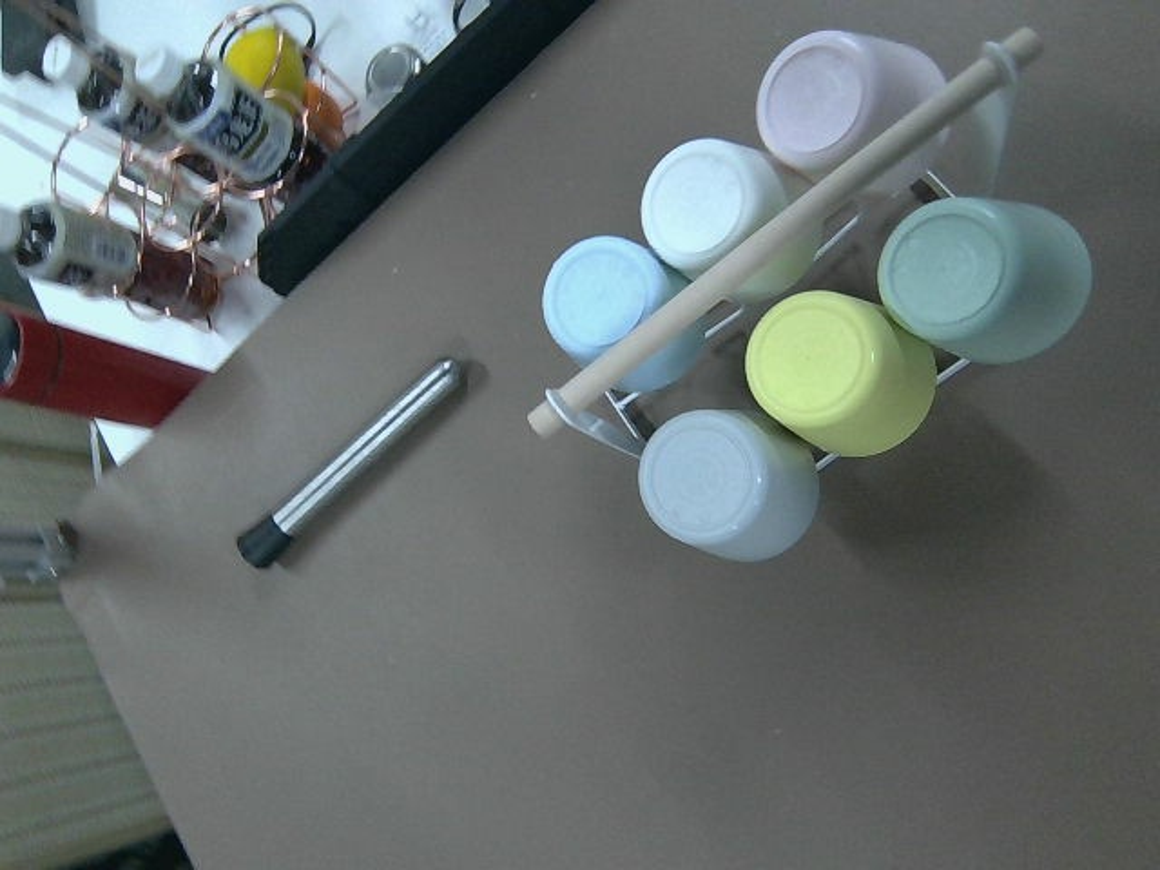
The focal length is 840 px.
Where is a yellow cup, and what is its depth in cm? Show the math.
Pixel: (836, 370)
Endpoints: (766, 313), (913, 431)
Span in pixels = sqrt((913 - 766)^2 + (431 - 313)^2) = 189 px
Real span: about 8.1 cm
Depth = focal length * real span / span in pixels = 840 * 8.1 / 189 = 36.0 cm
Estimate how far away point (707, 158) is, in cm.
36.5
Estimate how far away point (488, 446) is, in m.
0.604
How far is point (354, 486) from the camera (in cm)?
66.1
